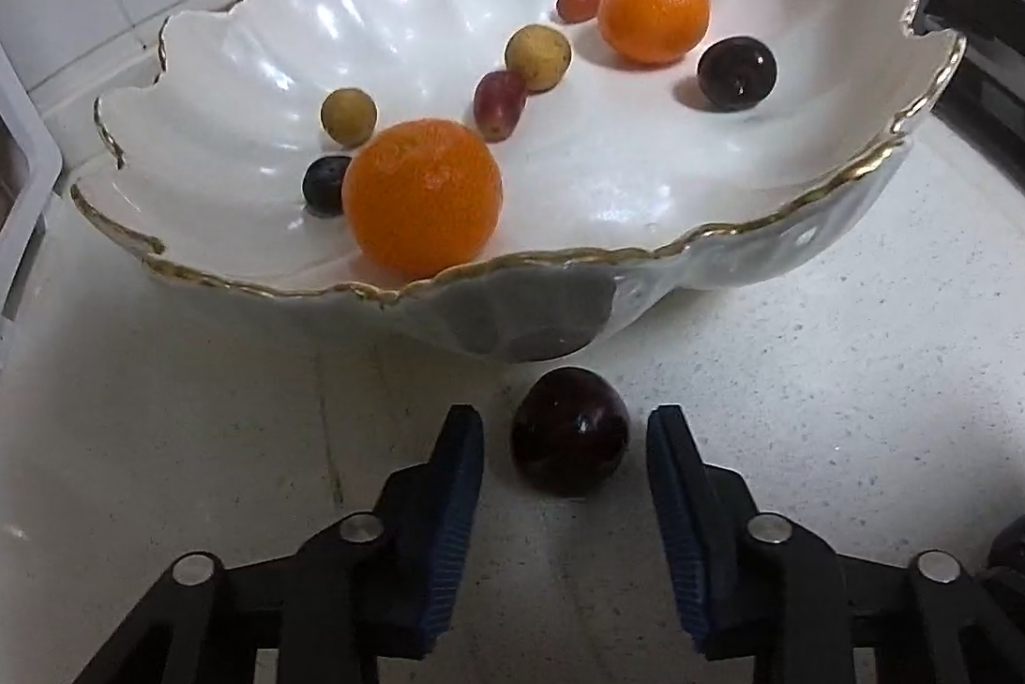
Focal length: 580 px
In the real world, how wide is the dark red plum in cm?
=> approximately 2.5 centimeters
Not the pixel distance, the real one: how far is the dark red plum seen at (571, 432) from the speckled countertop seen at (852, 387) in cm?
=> approximately 7.6 centimeters
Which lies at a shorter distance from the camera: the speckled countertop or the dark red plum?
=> the dark red plum
